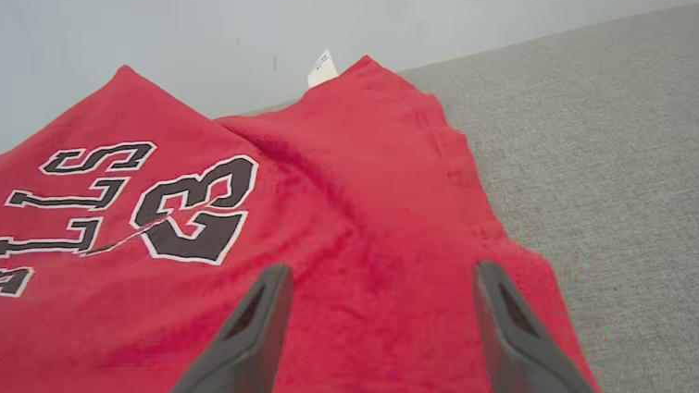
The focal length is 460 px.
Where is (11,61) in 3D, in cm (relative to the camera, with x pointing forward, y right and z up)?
(62.9, -41.9, 16.6)

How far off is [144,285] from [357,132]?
0.513ft

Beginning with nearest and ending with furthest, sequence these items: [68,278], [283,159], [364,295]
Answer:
[364,295] → [68,278] → [283,159]

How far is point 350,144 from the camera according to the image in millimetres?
288

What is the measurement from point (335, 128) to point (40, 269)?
0.628ft

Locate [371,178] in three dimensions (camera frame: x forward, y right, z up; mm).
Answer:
(240, 13, 9)

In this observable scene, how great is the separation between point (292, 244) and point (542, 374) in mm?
167

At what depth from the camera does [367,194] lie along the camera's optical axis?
0.746 feet

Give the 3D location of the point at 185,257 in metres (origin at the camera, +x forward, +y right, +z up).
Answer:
(0.231, -0.080, -0.030)

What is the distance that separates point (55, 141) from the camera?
33.6 centimetres

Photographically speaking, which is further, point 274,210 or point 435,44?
point 435,44

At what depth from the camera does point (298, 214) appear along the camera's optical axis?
249 mm

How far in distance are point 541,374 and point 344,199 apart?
0.170m

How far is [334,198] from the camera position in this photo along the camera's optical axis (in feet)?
0.803

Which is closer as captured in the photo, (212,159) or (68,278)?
(68,278)

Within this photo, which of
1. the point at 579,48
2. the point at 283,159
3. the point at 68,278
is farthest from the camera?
the point at 579,48

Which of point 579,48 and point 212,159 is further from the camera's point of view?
point 579,48

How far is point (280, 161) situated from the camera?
297 millimetres

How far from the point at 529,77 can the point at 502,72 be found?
0.026 m

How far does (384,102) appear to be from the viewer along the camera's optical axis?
1.084ft

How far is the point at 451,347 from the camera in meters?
0.158

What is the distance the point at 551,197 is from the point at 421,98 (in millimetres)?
138

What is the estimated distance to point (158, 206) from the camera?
0.276m
